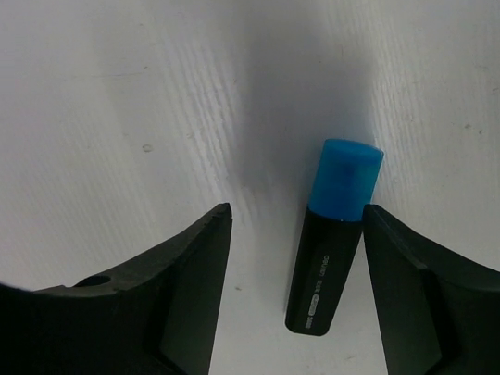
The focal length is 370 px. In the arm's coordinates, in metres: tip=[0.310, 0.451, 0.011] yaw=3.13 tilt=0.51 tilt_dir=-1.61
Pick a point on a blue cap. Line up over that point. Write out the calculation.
Blue cap: pixel (346, 181)
Where the gripper would land: (295, 189)
Offset right in the picture ≈ 0.021 m
Offset up in the picture ≈ 0.011 m
Picture right, in the arm's axes = (cos(yaw), sin(yaw)) = (cos(3.13), sin(3.13)) = (-1.000, 0.012)
Picture up, in the arm's axes = (-sin(yaw), cos(yaw)) = (-0.012, -1.000)
Move = offset right · picture right + offset up · picture up = 0.021 · (-1.000, 0.012) + 0.011 · (-0.012, -1.000) = (-0.021, -0.011) m
Target = tip + move = (0.310, 0.451) + (-0.021, -0.011) = (0.289, 0.440) m
Length of the move = √((-0.021)² + (-0.011)²) = 0.024 m
Already lined up (within 0.02 m)? 0.024 ≥ 0.02, so no
